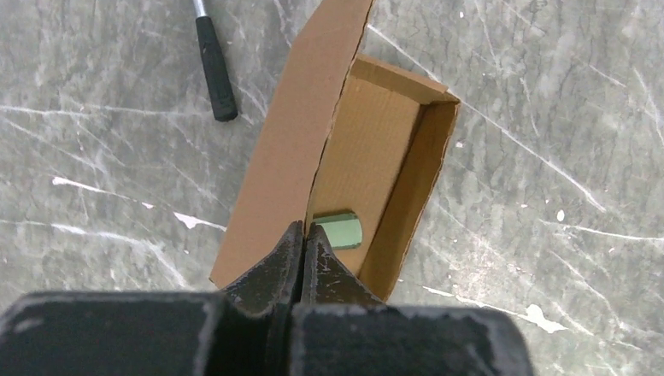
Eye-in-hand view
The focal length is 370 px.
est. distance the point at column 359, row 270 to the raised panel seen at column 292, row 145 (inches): 6.2
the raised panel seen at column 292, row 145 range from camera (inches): 7.0
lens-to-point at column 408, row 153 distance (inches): 11.4
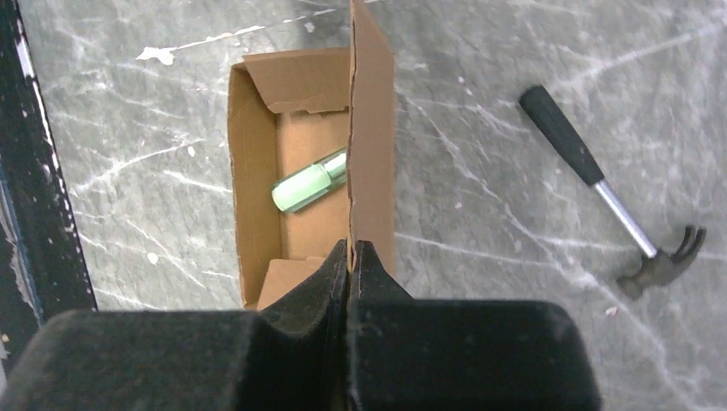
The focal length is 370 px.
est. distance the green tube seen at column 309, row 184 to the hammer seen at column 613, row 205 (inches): 8.6
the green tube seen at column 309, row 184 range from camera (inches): 11.1
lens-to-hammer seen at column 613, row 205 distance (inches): 10.2
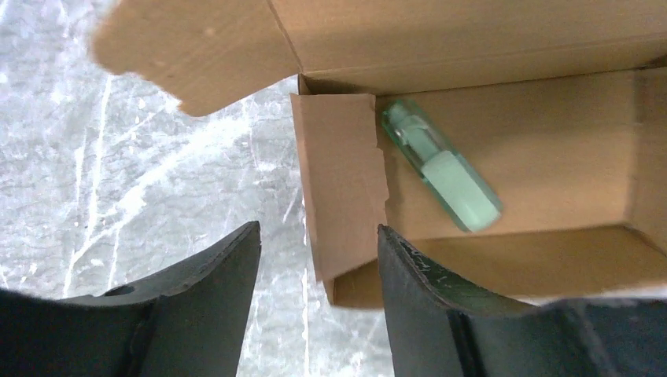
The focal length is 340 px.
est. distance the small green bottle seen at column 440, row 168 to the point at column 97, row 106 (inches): 8.3
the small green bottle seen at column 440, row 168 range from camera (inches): 7.3
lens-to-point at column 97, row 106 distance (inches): 8.3
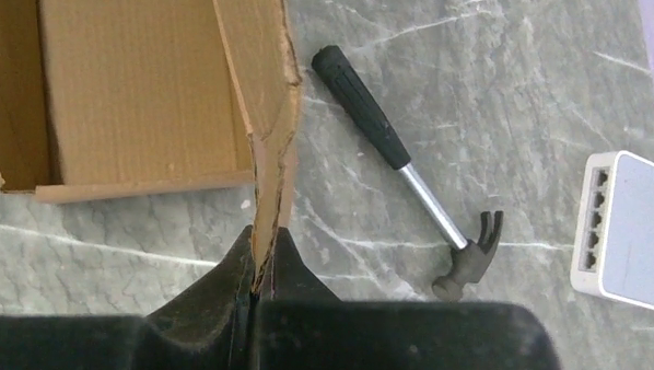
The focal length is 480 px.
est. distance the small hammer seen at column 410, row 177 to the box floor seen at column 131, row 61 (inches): 6.6
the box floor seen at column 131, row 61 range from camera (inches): 8.8
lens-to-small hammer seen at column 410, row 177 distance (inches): 11.2
